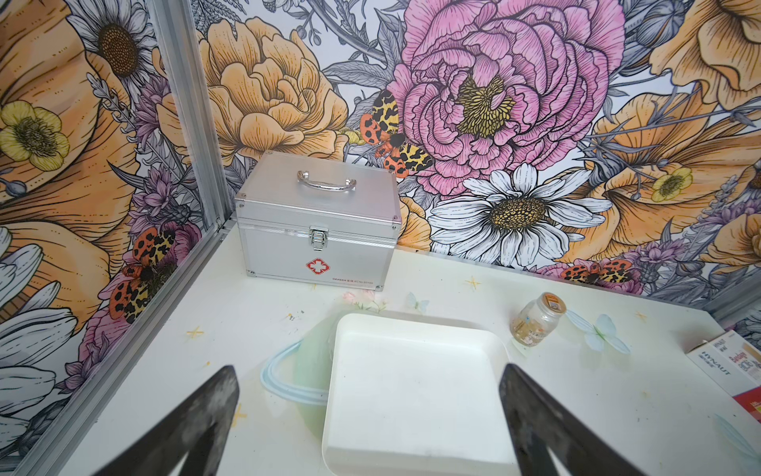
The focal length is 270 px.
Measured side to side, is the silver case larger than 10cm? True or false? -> true
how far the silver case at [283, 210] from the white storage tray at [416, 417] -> ~33.4cm
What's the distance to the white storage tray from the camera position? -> ~36.9cm
